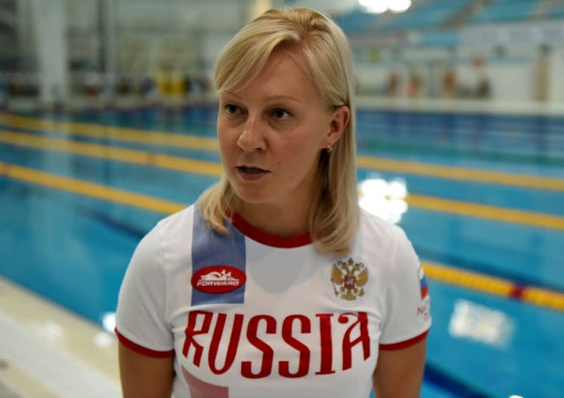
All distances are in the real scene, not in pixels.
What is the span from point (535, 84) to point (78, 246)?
51.3 ft

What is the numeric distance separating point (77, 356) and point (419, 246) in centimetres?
310

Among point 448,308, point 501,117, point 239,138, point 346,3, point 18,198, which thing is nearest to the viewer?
point 239,138

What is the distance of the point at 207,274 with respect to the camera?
4.52ft

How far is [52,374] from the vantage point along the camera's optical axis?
2904 mm

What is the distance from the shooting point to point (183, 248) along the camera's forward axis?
138cm

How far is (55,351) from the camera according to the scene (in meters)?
3.16

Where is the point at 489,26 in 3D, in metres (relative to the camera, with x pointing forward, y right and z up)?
(15.78, 5.02, 4.18)

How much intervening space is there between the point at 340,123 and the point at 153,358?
0.66 meters

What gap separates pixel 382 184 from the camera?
787 cm

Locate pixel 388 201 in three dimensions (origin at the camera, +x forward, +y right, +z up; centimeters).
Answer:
(692, 113, -3)

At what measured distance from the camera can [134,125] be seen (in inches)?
604

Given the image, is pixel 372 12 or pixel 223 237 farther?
pixel 372 12

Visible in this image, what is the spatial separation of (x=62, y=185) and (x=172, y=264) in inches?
283

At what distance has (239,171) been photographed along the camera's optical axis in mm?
1323

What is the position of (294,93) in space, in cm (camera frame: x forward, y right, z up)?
(126, 2, 21)

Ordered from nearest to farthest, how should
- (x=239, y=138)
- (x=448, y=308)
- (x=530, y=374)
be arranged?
1. (x=239, y=138)
2. (x=530, y=374)
3. (x=448, y=308)

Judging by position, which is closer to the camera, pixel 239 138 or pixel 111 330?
pixel 239 138

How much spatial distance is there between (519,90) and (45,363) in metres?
17.6

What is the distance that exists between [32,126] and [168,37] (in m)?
10.2

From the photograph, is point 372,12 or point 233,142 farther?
point 372,12

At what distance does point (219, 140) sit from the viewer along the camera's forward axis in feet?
4.37

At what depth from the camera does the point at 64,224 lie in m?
6.22
